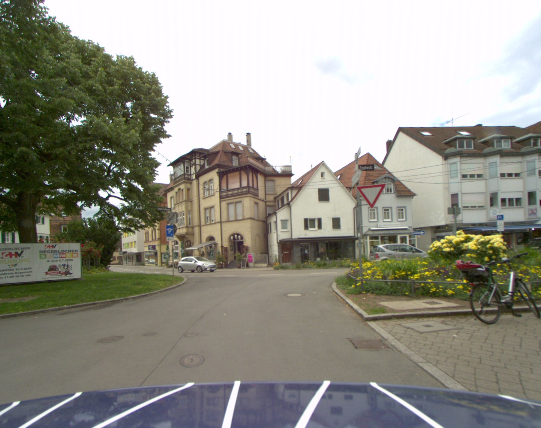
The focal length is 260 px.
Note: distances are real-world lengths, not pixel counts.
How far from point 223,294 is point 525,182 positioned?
35.3 meters

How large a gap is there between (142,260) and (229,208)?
4330cm

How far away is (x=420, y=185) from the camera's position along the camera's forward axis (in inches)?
1290

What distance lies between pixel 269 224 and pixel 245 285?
19.0 metres

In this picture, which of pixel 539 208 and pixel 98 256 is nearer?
pixel 98 256

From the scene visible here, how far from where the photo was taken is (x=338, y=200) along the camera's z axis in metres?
27.8

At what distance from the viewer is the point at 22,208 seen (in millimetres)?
11291

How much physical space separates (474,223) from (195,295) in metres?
30.7

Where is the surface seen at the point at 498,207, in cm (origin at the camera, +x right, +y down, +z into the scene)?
(2218, -40, 2952)

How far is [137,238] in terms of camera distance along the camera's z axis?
192 feet

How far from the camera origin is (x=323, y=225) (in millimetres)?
27077

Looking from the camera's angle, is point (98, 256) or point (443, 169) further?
point (443, 169)

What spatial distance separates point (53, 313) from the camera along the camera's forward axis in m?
6.73

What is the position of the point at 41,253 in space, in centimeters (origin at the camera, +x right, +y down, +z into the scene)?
(-1059, 174, 1088)

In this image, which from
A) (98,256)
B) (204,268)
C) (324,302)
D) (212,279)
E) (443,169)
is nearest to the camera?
(324,302)

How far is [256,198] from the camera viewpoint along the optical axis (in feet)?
98.2

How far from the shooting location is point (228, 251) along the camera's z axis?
1141 inches

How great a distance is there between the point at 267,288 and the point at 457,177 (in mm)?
26849

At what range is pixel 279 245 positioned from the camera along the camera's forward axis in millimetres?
26502

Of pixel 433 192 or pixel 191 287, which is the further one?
pixel 433 192

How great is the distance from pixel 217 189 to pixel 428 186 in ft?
75.9

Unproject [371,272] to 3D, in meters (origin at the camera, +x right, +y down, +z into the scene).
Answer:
(3.88, 2.32, 10.76)

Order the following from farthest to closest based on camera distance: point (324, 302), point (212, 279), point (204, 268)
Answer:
point (204, 268), point (212, 279), point (324, 302)
